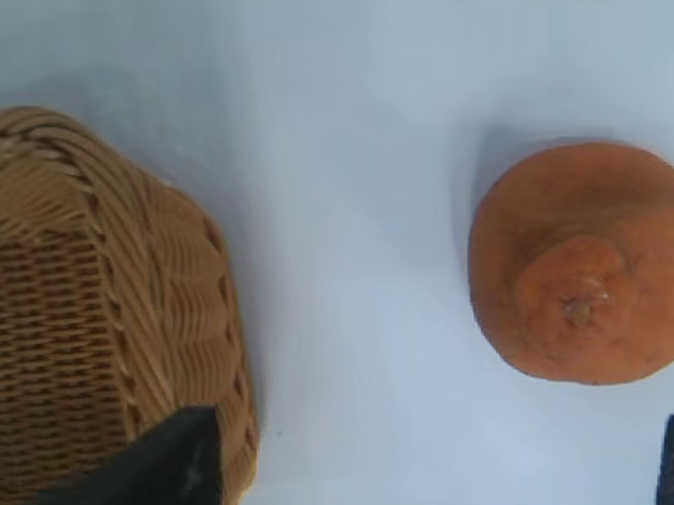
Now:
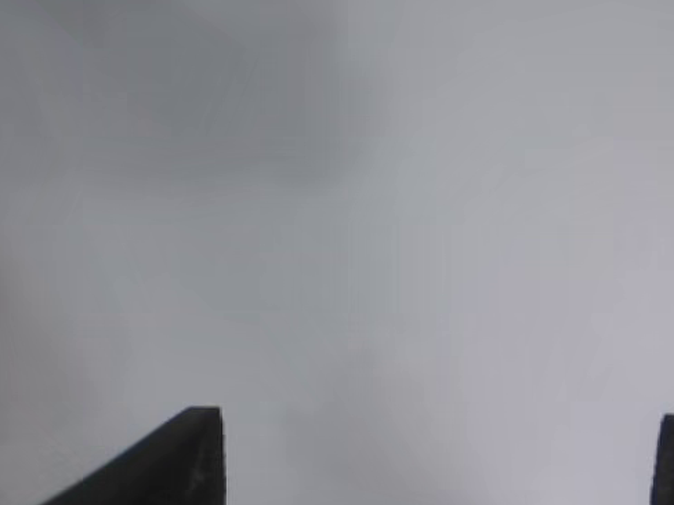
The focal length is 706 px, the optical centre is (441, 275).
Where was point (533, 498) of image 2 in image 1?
out of view
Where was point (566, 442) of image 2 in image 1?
out of view
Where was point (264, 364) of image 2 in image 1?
[644, 418]
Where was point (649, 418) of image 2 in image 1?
out of view
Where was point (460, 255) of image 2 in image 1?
out of view
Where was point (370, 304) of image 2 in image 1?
out of view
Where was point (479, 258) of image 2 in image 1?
out of view
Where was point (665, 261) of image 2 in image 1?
out of view
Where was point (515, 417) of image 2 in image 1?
out of view
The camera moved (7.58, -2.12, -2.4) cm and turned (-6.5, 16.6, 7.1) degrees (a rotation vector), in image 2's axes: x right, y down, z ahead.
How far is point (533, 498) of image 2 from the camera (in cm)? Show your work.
Match in image 1: out of view, so can't triangulate
Depth by eye ≈ 32.9 cm
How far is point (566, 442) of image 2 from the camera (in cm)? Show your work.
Match in image 1: out of view, so can't triangulate
Depth by eye ≈ 32.3 cm
